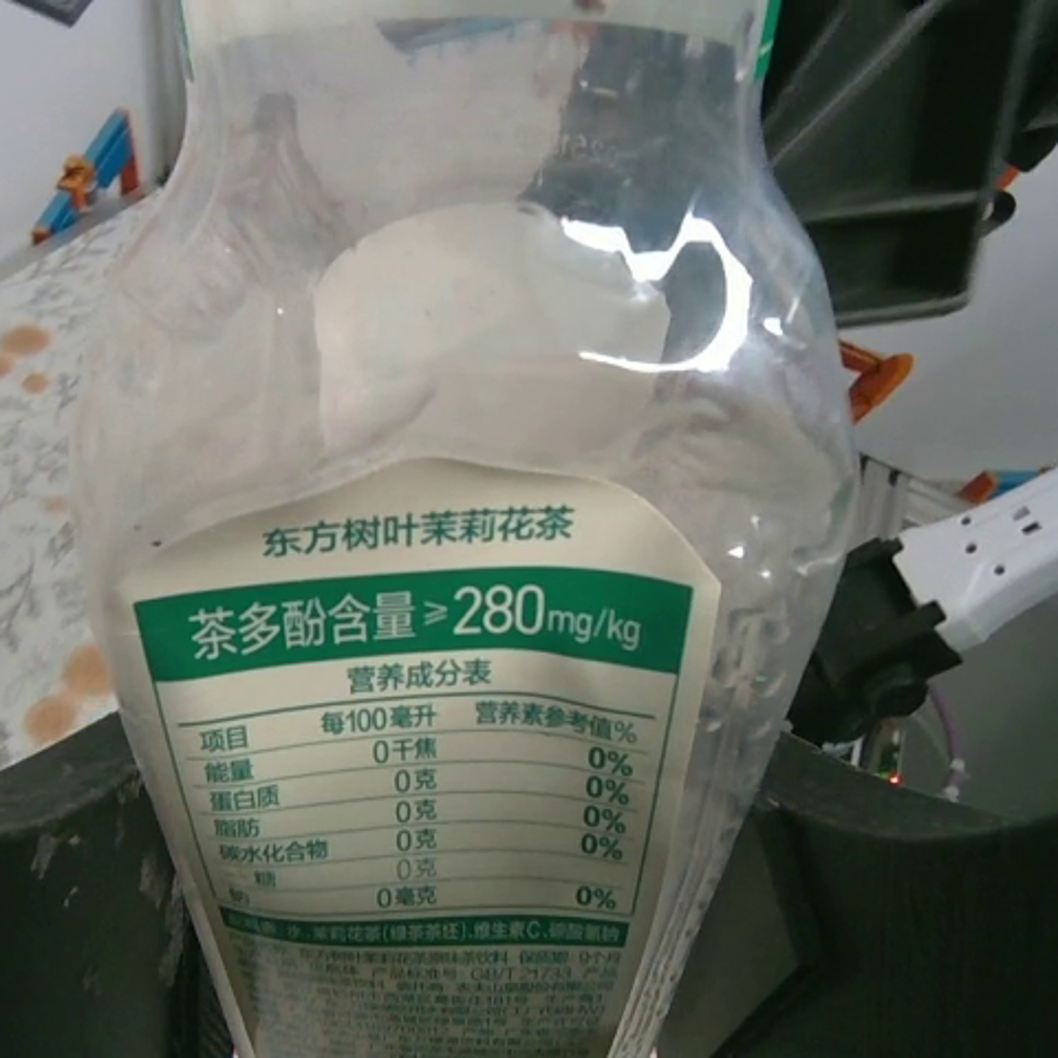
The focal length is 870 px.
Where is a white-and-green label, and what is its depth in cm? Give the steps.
Position in the image: (426, 673)
Endpoints: (170, 759), (686, 759)
Apparent size = 686 - 170 = 516 px
True size ~ 4.4 cm
Depth = focal length * true size / apparent size = 870 * 4.4 / 516 = 7.4 cm
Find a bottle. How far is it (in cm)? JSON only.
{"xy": [466, 472], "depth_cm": 6.2}
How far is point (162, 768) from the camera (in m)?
0.073
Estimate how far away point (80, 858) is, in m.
0.065
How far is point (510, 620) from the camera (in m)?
0.067
